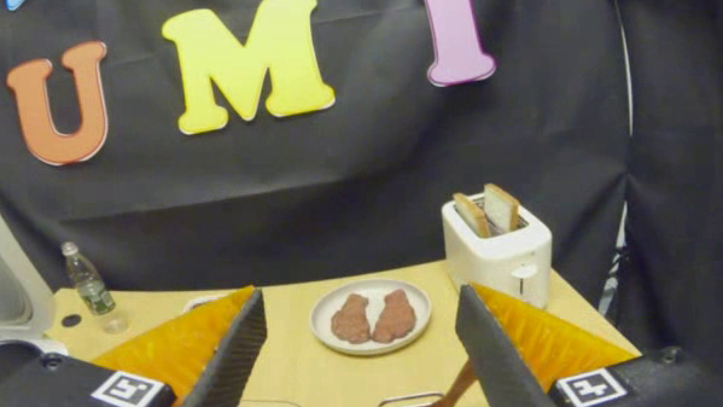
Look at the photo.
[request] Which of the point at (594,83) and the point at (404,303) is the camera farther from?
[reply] The point at (594,83).
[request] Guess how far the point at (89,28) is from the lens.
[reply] 63.9 centimeters.
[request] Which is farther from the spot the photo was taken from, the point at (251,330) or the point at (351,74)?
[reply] The point at (351,74).
